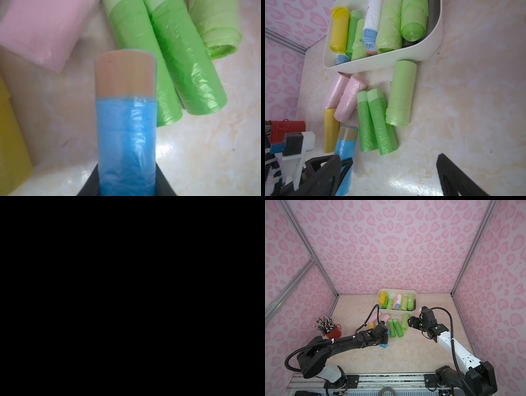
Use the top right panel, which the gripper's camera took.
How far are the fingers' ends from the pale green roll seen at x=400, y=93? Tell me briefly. The distance separating the pale green roll seen at x=400, y=93 from the fingertips is 6.2 in.
